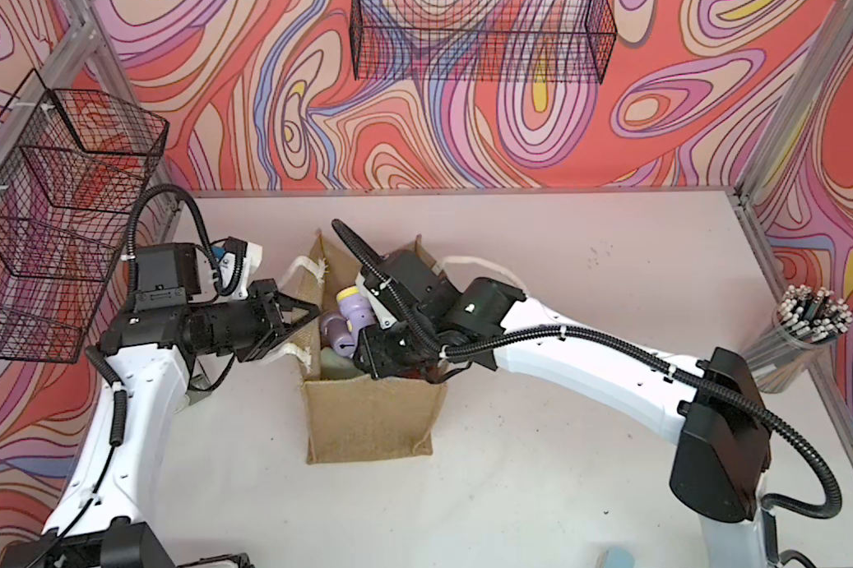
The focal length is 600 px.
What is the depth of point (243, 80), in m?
1.07
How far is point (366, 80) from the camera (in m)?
1.07
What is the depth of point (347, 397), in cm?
72.4
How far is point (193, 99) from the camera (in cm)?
109.2
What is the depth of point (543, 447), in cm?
89.7
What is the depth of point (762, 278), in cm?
110.0
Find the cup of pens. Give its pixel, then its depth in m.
(805, 323), 0.823 m
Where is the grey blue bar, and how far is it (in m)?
(615, 563), 0.773 m
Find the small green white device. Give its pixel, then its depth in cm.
(194, 395), 92.8 cm
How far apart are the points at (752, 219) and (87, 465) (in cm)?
123.4
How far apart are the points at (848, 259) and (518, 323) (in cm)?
71.4
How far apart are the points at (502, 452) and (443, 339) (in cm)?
38.4
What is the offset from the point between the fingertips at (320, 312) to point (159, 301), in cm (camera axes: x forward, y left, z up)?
-15.7, 13.7, 2.8
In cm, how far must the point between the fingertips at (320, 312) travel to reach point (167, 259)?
21.4
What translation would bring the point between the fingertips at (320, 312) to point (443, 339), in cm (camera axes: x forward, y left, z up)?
-19.5, -15.7, -0.7
